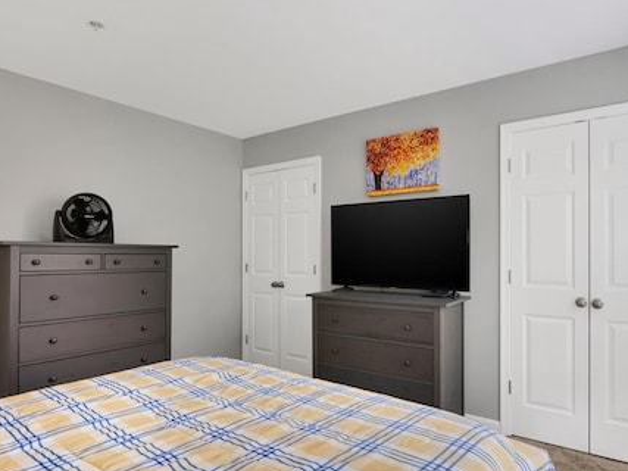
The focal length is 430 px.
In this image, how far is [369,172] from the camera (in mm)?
3565

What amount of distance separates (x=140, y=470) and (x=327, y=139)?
10.6 ft

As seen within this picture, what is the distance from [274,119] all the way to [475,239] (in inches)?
82.1

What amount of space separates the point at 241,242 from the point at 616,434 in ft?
11.5

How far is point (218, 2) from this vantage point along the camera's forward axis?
221cm

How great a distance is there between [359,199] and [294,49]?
1.37m

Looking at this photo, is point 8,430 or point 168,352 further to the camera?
point 168,352

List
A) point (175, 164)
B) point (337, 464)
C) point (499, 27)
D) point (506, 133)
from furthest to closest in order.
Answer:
1. point (175, 164)
2. point (506, 133)
3. point (499, 27)
4. point (337, 464)

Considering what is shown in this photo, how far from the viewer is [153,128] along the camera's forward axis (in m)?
3.87

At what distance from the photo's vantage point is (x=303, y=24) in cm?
239

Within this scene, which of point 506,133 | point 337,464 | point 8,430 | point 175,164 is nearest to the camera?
point 337,464

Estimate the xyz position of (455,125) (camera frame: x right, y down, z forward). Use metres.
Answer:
(1.05, -0.80, 3.15)

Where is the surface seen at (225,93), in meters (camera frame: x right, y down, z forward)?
(-0.66, -1.07, 3.38)

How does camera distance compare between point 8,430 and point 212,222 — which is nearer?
point 8,430

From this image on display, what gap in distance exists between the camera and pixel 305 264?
399 centimetres

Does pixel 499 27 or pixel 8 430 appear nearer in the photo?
pixel 8 430

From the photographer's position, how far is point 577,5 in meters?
2.12

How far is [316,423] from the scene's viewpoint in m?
1.36

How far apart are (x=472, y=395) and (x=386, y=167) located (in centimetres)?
186

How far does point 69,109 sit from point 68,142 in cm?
24

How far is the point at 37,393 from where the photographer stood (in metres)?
1.71

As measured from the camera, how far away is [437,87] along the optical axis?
3.17m

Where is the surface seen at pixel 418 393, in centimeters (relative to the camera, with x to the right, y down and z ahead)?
(69, 104, 271)
